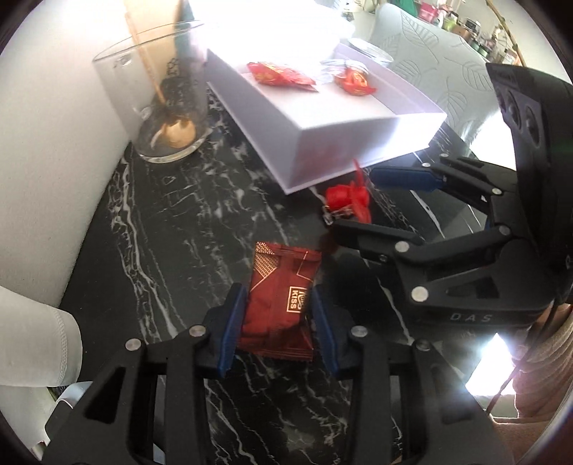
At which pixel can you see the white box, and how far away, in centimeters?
(358, 132), 13.9 centimeters

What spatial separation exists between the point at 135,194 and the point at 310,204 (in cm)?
14.1

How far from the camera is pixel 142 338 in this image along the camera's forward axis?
0.105m

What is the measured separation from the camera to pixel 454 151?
0.795 ft

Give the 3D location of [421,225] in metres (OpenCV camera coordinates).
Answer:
(0.126, -0.004, 0.166)

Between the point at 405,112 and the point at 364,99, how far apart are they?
0.062m

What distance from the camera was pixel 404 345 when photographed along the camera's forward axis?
6.9 centimetres

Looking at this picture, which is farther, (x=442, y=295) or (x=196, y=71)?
(x=196, y=71)

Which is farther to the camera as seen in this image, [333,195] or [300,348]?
[333,195]

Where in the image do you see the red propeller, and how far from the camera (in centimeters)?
(346, 197), 13.5 centimeters

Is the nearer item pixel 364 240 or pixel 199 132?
pixel 364 240

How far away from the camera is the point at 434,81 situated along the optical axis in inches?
13.53

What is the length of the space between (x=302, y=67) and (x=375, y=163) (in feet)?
0.734

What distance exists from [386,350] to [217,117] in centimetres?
23.6

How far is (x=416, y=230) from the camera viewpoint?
0.163 meters

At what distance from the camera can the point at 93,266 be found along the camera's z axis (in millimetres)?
120

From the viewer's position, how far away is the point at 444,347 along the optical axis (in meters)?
0.118

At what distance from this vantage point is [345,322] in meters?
0.084

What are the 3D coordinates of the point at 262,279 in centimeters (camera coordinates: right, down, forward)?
(-0.9, 2.7, 12.1)
